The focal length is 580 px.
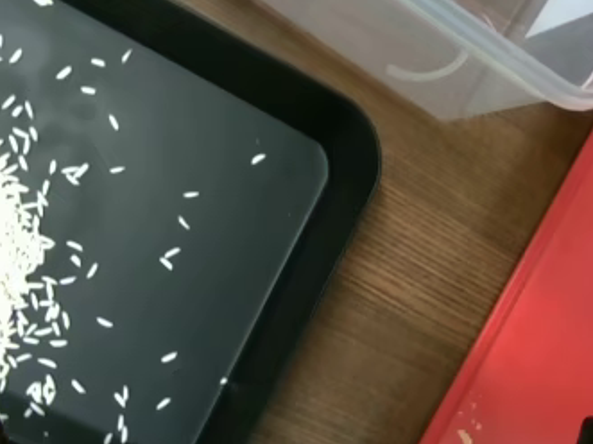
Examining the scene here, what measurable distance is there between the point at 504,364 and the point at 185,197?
0.162 metres

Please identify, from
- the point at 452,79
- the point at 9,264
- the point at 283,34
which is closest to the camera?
the point at 452,79

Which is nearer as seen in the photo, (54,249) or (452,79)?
(452,79)

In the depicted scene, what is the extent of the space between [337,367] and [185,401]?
67 mm

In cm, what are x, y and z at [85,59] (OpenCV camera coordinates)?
(-8.4, -6.4, 23.2)

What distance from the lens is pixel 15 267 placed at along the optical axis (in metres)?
0.227

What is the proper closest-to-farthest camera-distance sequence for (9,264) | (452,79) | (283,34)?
(452,79), (9,264), (283,34)

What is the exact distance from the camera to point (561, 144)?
0.891 feet

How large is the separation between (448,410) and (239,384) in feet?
0.317

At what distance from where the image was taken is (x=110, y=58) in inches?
9.18

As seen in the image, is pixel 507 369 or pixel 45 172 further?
pixel 507 369

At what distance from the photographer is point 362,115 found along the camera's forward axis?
20.8 cm

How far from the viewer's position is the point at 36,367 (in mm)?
229

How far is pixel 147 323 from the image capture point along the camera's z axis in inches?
9.32

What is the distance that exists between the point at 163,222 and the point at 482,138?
0.146m

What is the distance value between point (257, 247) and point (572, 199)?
0.481 ft

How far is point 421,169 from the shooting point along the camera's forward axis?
0.853 feet

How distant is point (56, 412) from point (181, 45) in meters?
0.154

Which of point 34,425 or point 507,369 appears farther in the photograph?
point 507,369

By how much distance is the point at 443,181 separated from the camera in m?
0.262

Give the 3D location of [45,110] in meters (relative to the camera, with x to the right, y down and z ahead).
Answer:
(-0.099, -0.044, 0.229)

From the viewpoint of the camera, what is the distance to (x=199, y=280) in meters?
0.240

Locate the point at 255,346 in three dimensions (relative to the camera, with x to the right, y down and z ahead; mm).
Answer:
(-17, 52, 241)
